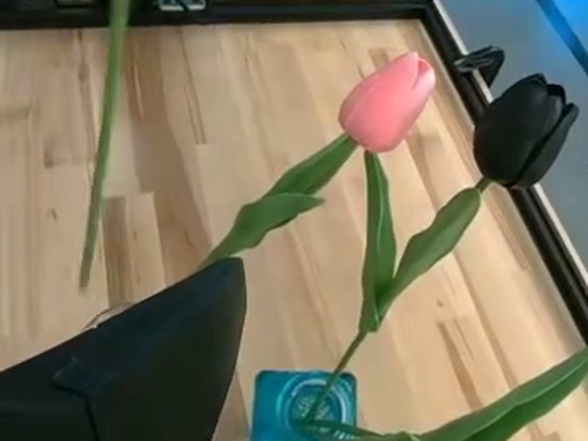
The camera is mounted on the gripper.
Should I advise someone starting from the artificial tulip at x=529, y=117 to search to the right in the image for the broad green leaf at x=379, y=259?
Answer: No.
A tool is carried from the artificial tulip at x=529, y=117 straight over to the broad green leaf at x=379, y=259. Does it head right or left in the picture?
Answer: Left.
